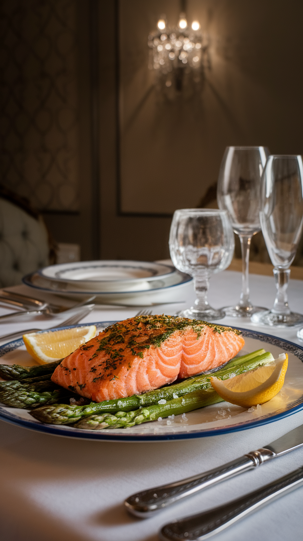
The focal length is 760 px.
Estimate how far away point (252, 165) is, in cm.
97.9
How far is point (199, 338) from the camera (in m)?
0.691
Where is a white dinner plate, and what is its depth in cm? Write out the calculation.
Location: (127, 295)
Endpoints: (24, 282), (185, 285)
Apparent size = sqrt((185 - 24)**2 + (285 - 282)**2) = 161 px
Real size ~ 22.2 cm
Distance = focal length * real size / apparent size = 760 * 22.2 / 161 = 104.8 cm
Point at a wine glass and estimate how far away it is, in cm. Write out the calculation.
Location: (243, 206)
Endpoints: (241, 147), (243, 315)
Apparent size = sqrt((243 - 241)**2 + (315 - 147)**2) = 168 px
Real size ~ 21.7 cm
Distance = focal length * real size / apparent size = 760 * 21.7 / 168 = 98.2 cm
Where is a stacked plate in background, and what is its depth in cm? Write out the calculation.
Location: (114, 281)
Endpoints: (23, 278), (187, 284)
Apparent size = sqrt((187 - 23)**2 + (284 - 278)**2) = 164 px
Real size ~ 23.0 cm
Distance = focal length * real size / apparent size = 760 * 23.0 / 164 = 106.6 cm
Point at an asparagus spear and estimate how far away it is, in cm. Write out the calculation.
Location: (149, 397)
Endpoints: (36, 419), (272, 358)
Apparent size = sqrt((272 - 36)**2 + (419 - 358)**2) = 244 px
Real size ~ 20.2 cm
Distance = focal length * real size / apparent size = 760 * 20.2 / 244 = 62.9 cm
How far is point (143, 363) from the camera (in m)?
0.650
